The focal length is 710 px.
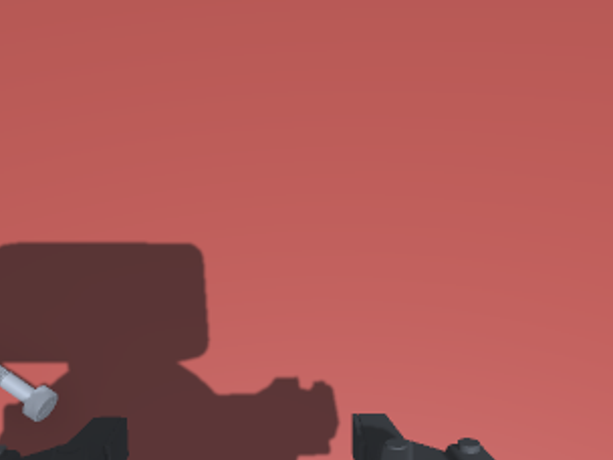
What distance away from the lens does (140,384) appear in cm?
25.2

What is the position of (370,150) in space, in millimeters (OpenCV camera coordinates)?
(28, -36, 325)

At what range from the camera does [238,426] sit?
0.813 feet

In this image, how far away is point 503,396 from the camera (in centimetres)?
26.6

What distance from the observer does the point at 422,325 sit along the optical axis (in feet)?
0.914

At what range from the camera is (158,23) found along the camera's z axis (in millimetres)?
354

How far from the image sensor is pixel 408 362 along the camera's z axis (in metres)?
0.269

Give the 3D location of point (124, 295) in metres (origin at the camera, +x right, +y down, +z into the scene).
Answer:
(-0.071, 0.025, 0.271)

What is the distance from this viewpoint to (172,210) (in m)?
0.295

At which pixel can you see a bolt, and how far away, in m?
(15, 386), 0.237 m

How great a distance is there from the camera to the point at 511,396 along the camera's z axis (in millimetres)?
267
